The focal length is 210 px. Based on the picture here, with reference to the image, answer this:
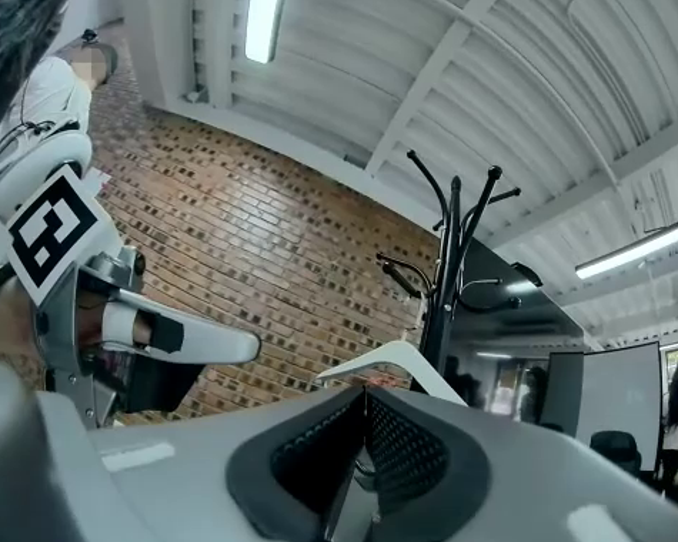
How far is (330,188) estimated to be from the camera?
1523 millimetres

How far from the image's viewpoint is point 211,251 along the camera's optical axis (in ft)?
3.811

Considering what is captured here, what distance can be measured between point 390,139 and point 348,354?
4.765 ft

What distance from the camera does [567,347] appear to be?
61.8 centimetres

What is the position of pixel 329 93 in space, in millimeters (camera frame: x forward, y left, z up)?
(1362, 110, 1309)

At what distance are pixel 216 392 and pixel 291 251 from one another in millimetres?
862

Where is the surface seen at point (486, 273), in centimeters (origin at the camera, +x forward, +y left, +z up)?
(55.6, -43.7, -0.3)

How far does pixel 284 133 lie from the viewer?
5.309 feet

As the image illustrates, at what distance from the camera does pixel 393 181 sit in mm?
1831

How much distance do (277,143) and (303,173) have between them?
1.203 feet

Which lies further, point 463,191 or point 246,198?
point 463,191

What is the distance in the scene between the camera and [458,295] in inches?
13.71

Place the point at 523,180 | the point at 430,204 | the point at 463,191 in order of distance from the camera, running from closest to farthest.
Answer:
the point at 523,180 → the point at 463,191 → the point at 430,204

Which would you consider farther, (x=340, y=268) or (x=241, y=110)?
(x=241, y=110)

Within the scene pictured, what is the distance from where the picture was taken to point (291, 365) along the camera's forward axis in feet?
3.500

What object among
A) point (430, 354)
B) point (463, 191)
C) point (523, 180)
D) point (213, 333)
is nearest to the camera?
point (213, 333)

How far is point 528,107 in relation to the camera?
857 mm

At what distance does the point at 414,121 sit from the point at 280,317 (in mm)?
1567

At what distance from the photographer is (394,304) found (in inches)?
52.86

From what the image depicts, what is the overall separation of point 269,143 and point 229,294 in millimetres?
1182

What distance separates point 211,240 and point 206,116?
122.9 cm

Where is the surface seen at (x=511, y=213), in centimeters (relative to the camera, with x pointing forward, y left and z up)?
(154.6, -152.6, 54.6)

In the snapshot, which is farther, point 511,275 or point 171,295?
point 171,295
